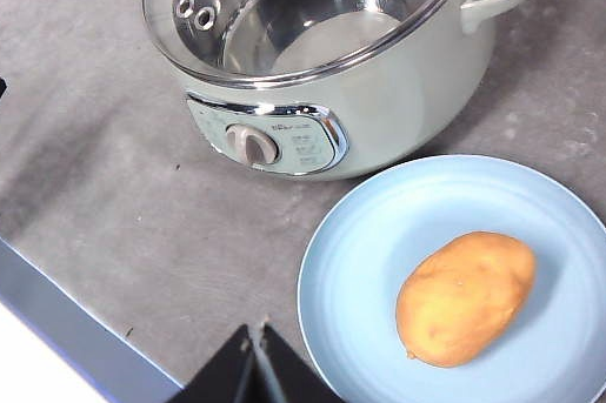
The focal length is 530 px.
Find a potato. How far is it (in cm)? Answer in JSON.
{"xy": [466, 296], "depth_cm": 30.3}
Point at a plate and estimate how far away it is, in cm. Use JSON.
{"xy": [364, 261], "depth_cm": 39.2}
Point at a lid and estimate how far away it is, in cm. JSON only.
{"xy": [224, 8], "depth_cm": 45.2}
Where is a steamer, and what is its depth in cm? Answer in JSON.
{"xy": [423, 96], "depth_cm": 34.7}
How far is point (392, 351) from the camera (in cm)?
36.0
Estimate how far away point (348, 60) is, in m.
0.308
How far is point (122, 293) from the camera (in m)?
0.459
